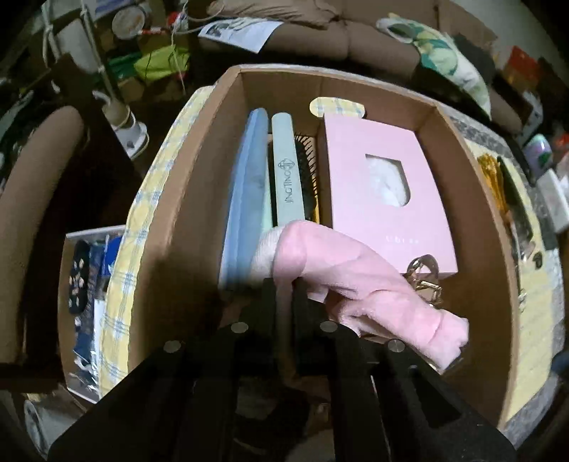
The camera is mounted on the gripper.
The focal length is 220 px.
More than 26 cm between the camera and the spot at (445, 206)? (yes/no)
no

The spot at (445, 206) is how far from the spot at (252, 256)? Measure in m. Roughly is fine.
The distance is about 0.18 m.

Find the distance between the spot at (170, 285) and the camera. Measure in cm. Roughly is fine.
Looks like 9 cm.

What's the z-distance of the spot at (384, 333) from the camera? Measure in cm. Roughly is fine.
It's 9 cm away.

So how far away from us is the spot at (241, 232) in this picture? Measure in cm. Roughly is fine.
14 cm from the camera.

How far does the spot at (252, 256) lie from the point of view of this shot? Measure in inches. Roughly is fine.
Roughly 5 in from the viewpoint.

